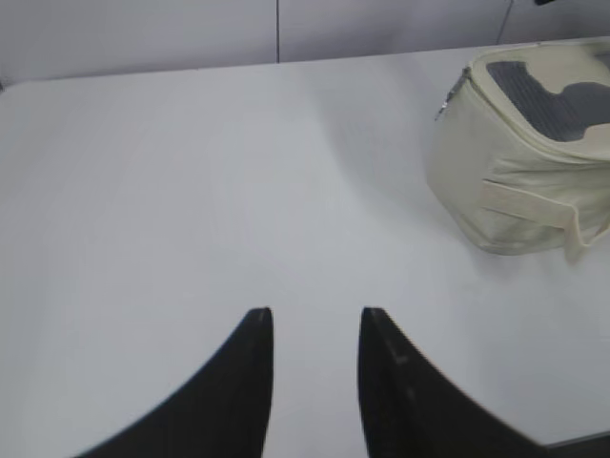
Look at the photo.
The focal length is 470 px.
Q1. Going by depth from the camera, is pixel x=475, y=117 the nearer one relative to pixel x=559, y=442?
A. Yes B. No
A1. B

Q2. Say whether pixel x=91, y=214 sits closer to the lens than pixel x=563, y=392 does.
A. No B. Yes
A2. A

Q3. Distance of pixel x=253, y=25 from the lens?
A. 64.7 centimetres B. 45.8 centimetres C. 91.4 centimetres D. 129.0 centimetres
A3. A

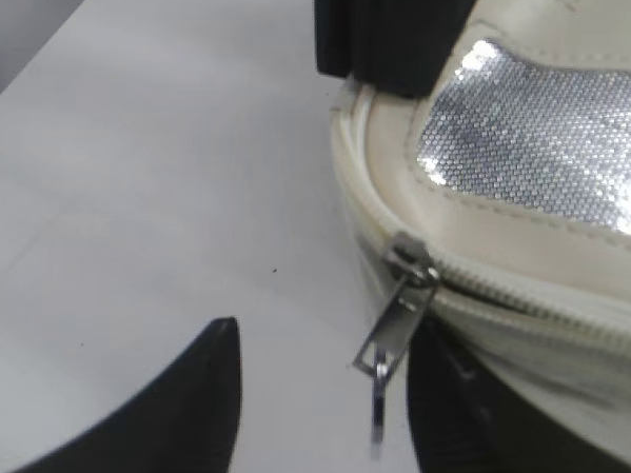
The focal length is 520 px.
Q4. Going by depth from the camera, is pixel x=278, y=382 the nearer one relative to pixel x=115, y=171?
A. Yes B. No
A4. A

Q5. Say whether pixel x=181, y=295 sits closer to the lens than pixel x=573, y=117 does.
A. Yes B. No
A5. B

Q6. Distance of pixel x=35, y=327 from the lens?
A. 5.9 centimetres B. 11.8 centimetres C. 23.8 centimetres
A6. C

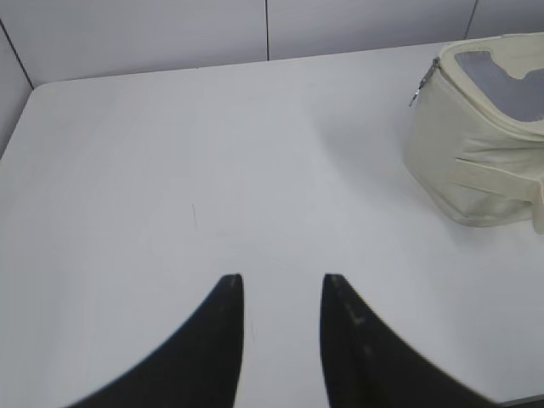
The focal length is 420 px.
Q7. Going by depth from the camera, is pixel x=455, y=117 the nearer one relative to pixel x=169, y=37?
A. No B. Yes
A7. B

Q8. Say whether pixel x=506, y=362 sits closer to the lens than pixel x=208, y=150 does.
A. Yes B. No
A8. A

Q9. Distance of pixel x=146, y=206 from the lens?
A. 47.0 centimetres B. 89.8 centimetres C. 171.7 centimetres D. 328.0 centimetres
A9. A

